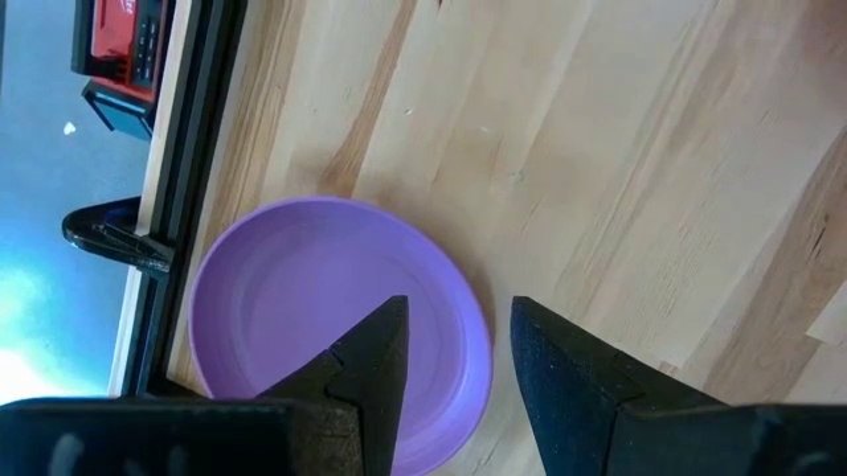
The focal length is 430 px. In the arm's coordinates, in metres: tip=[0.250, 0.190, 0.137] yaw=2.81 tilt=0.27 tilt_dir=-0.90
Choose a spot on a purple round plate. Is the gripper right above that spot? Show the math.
Purple round plate: at (315, 257)
Spot straight below the gripper: (501, 222)
Gap right in the picture: about -0.117 m
Gap up in the picture: about -0.026 m
Picture right, in the arm's axes = (cos(yaw), sin(yaw)) = (cos(2.81), sin(2.81)) = (-0.946, 0.326)
Picture up, in the arm's axes = (-sin(yaw), cos(yaw)) = (-0.326, -0.946)
Move = gap right * picture right + gap up * picture up = -0.117 * (-0.946, 0.326) + (-0.026) * (-0.326, -0.946) = (0.119, -0.014) m
Target = tip + move = (0.250, 0.190) + (0.119, -0.014) = (0.369, 0.176) m
Length of the move = sqrt(0.119^2 + (-0.014)^2) = 0.120 m
Lined up (within 0.02 m)? 0.120 >= 0.02, so no
